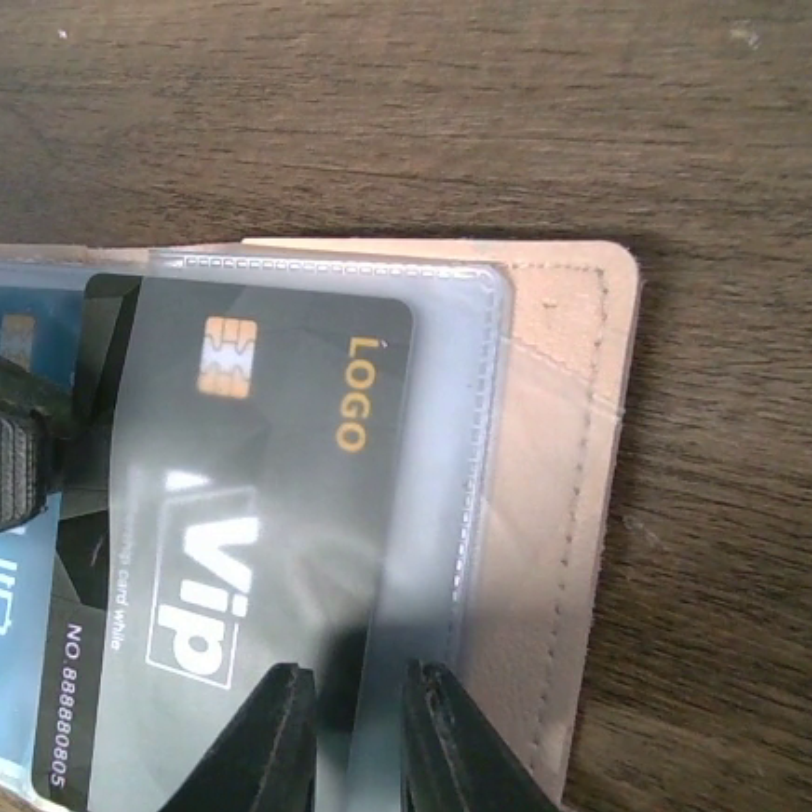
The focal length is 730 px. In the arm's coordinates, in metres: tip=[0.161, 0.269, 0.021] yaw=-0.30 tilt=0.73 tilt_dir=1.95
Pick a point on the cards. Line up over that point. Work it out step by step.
Cards: pixel (248, 541)
Going straight down, the gripper lands at: (360, 708)
Offset right in the picture ≈ -0.016 m
Offset up in the picture ≈ 0.022 m
Picture right, in the arm's axes = (cos(yaw), sin(yaw)) = (cos(-0.30), sin(-0.30)) = (0.955, -0.296)
Picture up, in the arm's axes = (-sin(yaw), cos(yaw)) = (0.296, 0.955)
Move = offset right × picture right + offset up × picture up = -0.016 × (0.955, -0.296) + 0.022 × (0.296, 0.955) = (-0.009, 0.026) m
Target = tip + move = (0.161, 0.269) + (-0.009, 0.026) = (0.152, 0.295) m
Distance to move = √((-0.009)² + 0.026²) = 0.028 m
Lined up before moving (within 0.02 m)? 0.028 ≥ 0.02, so no
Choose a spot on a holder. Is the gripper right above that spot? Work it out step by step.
Holder: pixel (559, 466)
Going straight down, the gripper lands at: (360, 708)
Offset right in the picture ≈ 0.026 m
Offset up in the picture ≈ 0.031 m
Picture right, in the arm's axes = (cos(yaw), sin(yaw)) = (cos(-0.30), sin(-0.30)) = (0.955, -0.296)
Picture up, in the arm's axes = (-sin(yaw), cos(yaw)) = (0.296, 0.955)
Move = offset right × picture right + offset up × picture up = 0.026 × (0.955, -0.296) + 0.031 × (0.296, 0.955) = (0.034, 0.022) m
Target = tip + move = (0.161, 0.269) + (0.034, 0.022) = (0.195, 0.291) m
Distance to move = √(0.034² + 0.022²) = 0.040 m
Lined up (within 0.02 m)? 0.040 ≥ 0.02, so no
